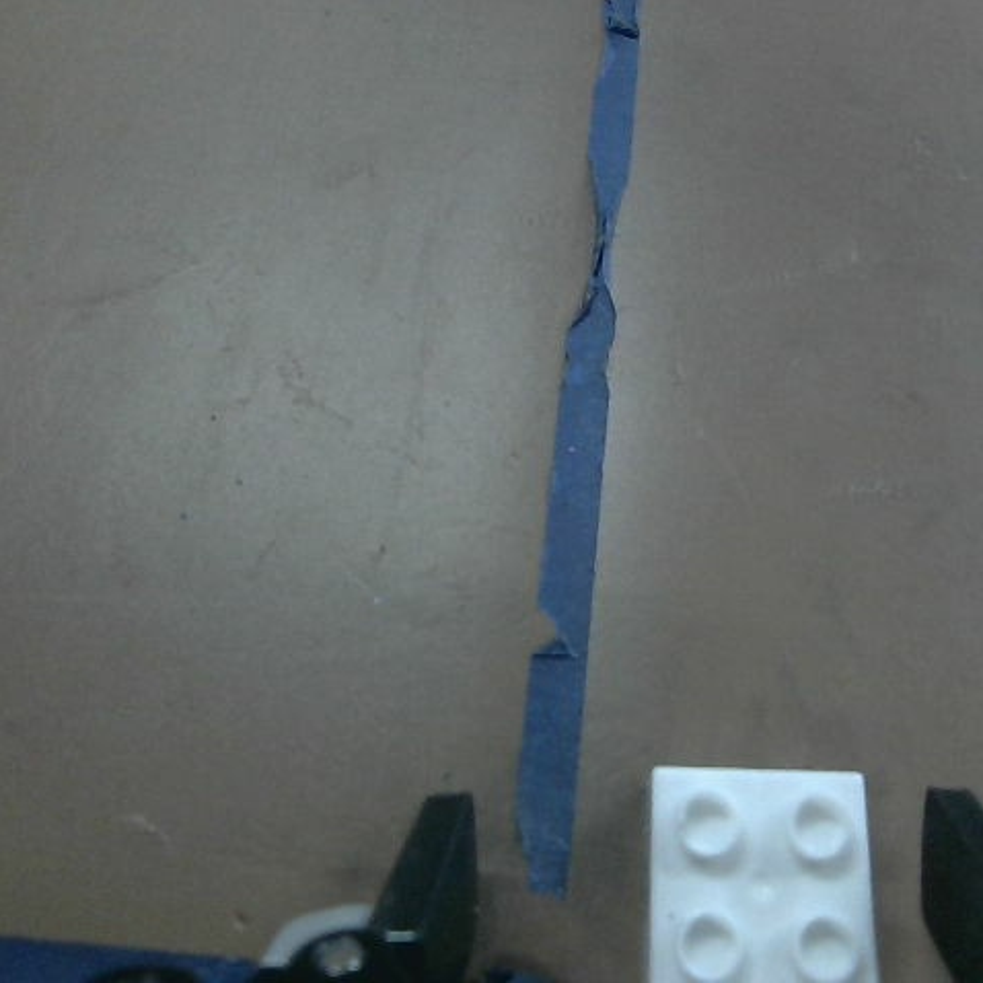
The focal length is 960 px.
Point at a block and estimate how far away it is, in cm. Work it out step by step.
Position in the image: (759, 889)
Opposite edges: (650, 875), (868, 875)
Size in the image = 868 - 650 = 218 px
Physical size ≈ 3.1 cm
Distance from the camera = focal length * physical size / size in the image = 960 * 3.1 / 218 = 13.7 cm
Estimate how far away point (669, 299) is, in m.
0.20
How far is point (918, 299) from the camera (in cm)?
20.6
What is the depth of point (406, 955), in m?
0.11
